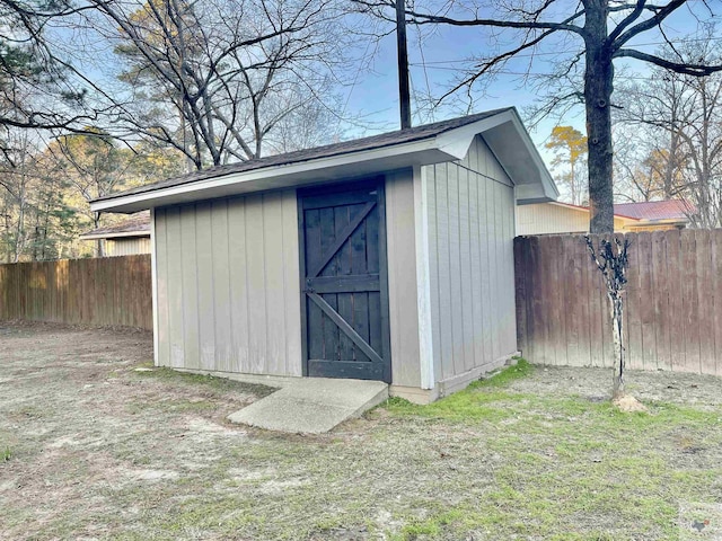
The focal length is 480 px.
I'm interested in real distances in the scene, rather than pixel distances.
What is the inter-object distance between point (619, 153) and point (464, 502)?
1942 cm

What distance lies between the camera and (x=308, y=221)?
15.9 ft

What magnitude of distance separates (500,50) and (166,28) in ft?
23.2

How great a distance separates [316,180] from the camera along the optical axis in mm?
4660

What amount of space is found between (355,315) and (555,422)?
1.92 metres

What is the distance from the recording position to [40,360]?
6.94m

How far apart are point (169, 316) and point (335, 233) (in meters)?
2.60

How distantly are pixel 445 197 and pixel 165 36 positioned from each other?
9.22m

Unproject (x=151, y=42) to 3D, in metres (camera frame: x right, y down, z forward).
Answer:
(-4.75, -5.18, 10.97)

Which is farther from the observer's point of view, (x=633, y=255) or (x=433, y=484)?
(x=633, y=255)

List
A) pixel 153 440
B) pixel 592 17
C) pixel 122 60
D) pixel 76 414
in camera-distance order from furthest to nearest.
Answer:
pixel 122 60, pixel 592 17, pixel 76 414, pixel 153 440

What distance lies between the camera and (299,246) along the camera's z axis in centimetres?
485

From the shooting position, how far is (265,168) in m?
4.46

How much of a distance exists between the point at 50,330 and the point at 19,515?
10005 mm

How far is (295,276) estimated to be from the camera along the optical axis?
4.89 meters

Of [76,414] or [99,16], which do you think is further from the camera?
[99,16]

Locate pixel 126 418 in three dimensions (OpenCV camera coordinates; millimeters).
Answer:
(-1923, 1219, 3973)

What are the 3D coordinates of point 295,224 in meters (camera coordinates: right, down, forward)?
(-0.67, -0.46, 4.89)

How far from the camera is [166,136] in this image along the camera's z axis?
39.5 ft

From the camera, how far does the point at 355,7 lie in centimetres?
960

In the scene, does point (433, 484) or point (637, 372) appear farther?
point (637, 372)

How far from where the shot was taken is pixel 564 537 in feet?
6.60

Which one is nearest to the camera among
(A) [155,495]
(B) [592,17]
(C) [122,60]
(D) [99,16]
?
(A) [155,495]
